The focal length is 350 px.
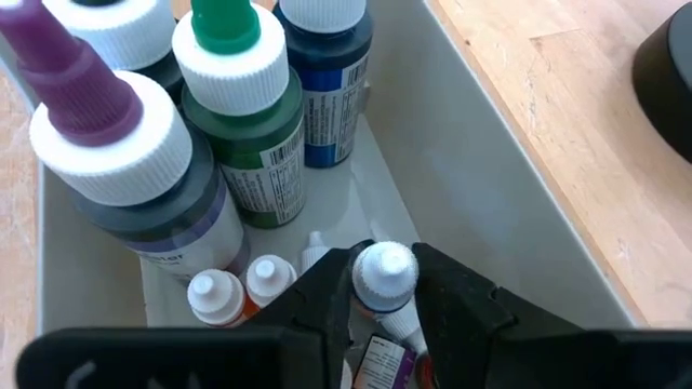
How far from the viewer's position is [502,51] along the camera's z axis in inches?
9.14

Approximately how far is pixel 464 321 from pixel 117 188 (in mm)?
76

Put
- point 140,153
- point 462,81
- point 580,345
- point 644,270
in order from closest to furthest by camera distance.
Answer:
point 580,345 → point 140,153 → point 462,81 → point 644,270

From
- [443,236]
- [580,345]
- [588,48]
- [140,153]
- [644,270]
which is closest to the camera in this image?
[580,345]

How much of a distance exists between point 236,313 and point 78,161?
0.069 m

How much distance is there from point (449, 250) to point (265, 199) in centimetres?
7.7

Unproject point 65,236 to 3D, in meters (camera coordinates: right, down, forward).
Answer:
(-0.089, 0.013, 0.110)

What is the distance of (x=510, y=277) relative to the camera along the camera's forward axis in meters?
0.111

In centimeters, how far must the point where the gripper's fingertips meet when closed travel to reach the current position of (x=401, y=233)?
6.1

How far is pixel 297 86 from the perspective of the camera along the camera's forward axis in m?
0.105

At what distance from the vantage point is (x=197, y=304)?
107mm

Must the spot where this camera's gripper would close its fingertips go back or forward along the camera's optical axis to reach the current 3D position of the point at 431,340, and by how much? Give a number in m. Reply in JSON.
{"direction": "back", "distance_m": 0.021}

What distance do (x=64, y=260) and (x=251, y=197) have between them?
0.196ft

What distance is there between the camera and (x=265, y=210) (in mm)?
141

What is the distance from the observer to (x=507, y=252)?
111mm

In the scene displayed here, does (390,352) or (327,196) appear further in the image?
(327,196)

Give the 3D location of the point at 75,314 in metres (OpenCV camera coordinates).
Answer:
(-0.082, 0.036, 0.105)

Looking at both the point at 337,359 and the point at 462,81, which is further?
the point at 462,81

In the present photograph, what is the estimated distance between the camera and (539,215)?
0.313 ft

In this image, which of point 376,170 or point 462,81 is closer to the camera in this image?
point 462,81

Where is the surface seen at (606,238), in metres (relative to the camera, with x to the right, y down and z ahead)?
(0.133, 0.022, 0.178)

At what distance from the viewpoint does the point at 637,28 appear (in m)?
0.255

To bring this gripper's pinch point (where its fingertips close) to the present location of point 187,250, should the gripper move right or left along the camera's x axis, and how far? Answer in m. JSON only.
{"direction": "left", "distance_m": 0.057}

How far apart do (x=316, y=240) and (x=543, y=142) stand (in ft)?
0.471

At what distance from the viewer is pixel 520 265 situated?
0.348ft

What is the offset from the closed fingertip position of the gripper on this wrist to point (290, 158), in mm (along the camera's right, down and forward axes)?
(-30, -31, 8)
